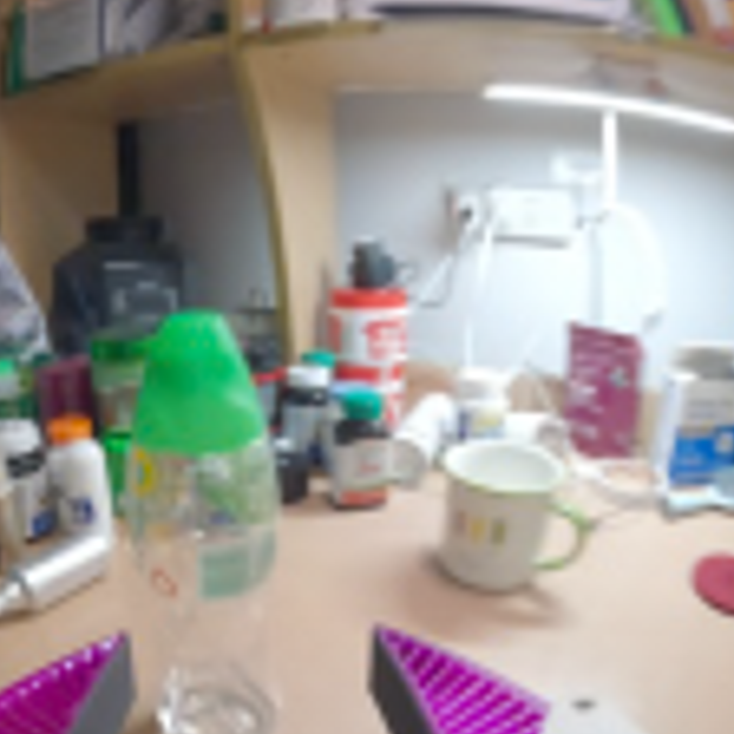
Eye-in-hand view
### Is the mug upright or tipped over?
Upright

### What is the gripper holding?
The gripper isn't holding anything; its jaws are open.

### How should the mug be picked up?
By its handle

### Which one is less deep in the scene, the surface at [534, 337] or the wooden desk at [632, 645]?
The wooden desk at [632, 645].

